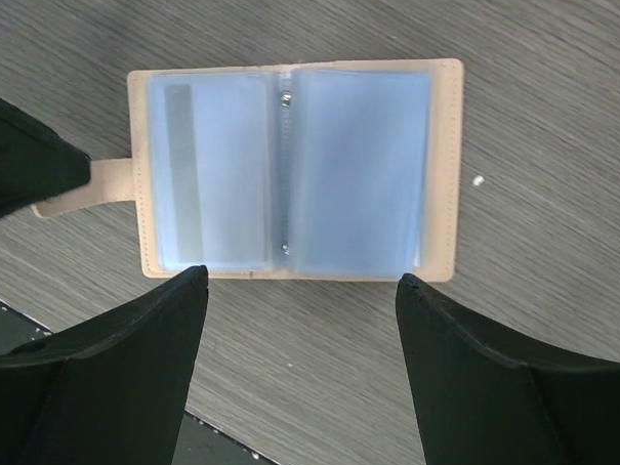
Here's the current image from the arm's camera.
[INFO] how much farther pixel [85, 258] is than pixel [508, 16]: 3.8 cm
[INFO] pixel [305, 323] z distance from camera: 21.1 cm
[INFO] pixel [333, 215] distance to camera: 19.0 cm
[INFO] pixel [385, 297] z-depth: 20.5 cm
[INFO] estimated depth of pixel [434, 283]: 20.1 cm
[INFO] measured depth of pixel [149, 265]: 21.0 cm
[INFO] pixel [305, 323] → pixel [149, 265] length: 8.8 cm
